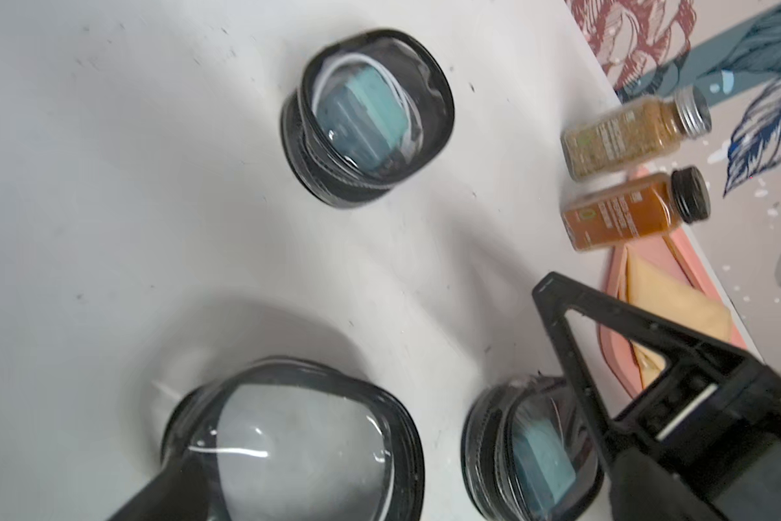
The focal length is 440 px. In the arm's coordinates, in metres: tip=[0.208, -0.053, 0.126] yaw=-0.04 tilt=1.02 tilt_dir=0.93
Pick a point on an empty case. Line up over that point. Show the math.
Empty case: at (301, 476)
Going straight down, the gripper lands at: (212, 432)
Error right in the image ≈ 0.042 m
Error up in the image ≈ -0.020 m
Image right, in the arm's axes = (cos(yaw), sin(yaw)) = (cos(-0.04), sin(-0.04)) = (0.999, -0.040)
Image up, in the arm's axes = (-sin(yaw), cos(yaw)) = (0.040, 0.999)
Move = error right × image right + error up × image up = 0.042 × (0.999, -0.040) + (-0.020) × (0.040, 0.999) = (0.041, -0.022) m
Target = tip + move = (0.208, -0.053) + (0.041, -0.022) = (0.249, -0.075) m
Length of the move = √(0.041² + (-0.022)²) = 0.047 m
Lined up already (within 0.02 m)? 0.047 ≥ 0.02, so no
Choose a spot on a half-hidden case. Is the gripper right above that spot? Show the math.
Half-hidden case: at (522, 457)
Going straight down, the gripper lands at: (212, 432)
Error right in the image ≈ 0.168 m
Error up in the image ≈ -0.022 m
Image right, in the arm's axes = (cos(yaw), sin(yaw)) = (cos(-0.04), sin(-0.04)) = (0.999, -0.040)
Image up, in the arm's axes = (-sin(yaw), cos(yaw)) = (0.040, 0.999)
Move = error right × image right + error up × image up = 0.168 × (0.999, -0.040) + (-0.022) × (0.040, 0.999) = (0.167, -0.029) m
Target = tip + move = (0.208, -0.053) + (0.167, -0.029) = (0.375, -0.082) m
Length of the move = √(0.167² + (-0.029)²) = 0.169 m
Lined up (within 0.02 m)? 0.169 ≥ 0.02, so no
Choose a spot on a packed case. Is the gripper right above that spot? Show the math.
Packed case: at (366, 119)
Going straight down, the gripper lands at: (212, 432)
Error right in the image ≈ 0.047 m
Error up in the image ≈ 0.138 m
Image right, in the arm's axes = (cos(yaw), sin(yaw)) = (cos(-0.04), sin(-0.04)) = (0.999, -0.040)
Image up, in the arm's axes = (-sin(yaw), cos(yaw)) = (0.040, 0.999)
Move = error right × image right + error up × image up = 0.047 × (0.999, -0.040) + 0.138 × (0.040, 0.999) = (0.052, 0.136) m
Target = tip + move = (0.208, -0.053) + (0.052, 0.136) = (0.260, 0.083) m
Length of the move = √(0.052² + 0.136²) = 0.146 m
Lined up (within 0.02 m)? 0.146 ≥ 0.02, so no
